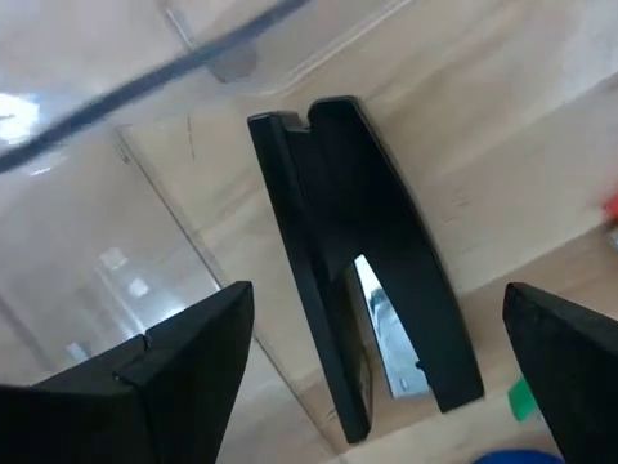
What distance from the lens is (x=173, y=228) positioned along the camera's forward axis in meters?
0.180

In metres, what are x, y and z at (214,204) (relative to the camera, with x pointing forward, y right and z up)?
(0.172, -0.038, 0.011)

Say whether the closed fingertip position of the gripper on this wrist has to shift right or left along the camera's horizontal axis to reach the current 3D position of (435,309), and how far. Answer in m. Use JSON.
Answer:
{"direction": "right", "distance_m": 0.023}

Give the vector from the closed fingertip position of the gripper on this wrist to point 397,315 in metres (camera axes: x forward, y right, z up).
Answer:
(0.031, 0.011, -0.008)

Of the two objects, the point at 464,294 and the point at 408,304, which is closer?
the point at 408,304

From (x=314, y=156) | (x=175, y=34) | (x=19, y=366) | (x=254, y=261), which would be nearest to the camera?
(x=314, y=156)

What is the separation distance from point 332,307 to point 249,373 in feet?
0.243

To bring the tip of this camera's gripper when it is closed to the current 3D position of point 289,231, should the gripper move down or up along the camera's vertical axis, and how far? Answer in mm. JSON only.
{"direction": "up", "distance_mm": 20}

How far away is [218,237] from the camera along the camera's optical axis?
6.95 inches

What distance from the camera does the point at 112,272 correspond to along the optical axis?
19.4 cm

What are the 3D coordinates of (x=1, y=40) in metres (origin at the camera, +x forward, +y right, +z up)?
(0.172, -0.119, 0.075)

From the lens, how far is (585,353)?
2.82 inches

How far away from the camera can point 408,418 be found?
7.16 inches

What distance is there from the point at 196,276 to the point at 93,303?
57mm

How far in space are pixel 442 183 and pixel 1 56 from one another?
0.587ft

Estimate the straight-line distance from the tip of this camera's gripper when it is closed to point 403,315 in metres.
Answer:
0.034

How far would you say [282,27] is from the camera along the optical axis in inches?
5.68

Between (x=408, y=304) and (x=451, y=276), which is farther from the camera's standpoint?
(x=451, y=276)

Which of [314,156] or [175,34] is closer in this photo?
[314,156]

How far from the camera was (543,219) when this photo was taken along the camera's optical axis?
0.470ft

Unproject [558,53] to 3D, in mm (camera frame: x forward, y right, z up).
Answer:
(127, 80, 57)

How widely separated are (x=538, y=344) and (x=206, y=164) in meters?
0.131

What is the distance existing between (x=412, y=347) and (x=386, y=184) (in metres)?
0.057

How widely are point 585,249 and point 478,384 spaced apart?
0.205 feet

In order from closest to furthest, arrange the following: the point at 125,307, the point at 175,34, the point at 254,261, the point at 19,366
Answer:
the point at 175,34, the point at 254,261, the point at 125,307, the point at 19,366

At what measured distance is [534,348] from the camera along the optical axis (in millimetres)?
87

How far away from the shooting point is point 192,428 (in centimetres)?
7.5
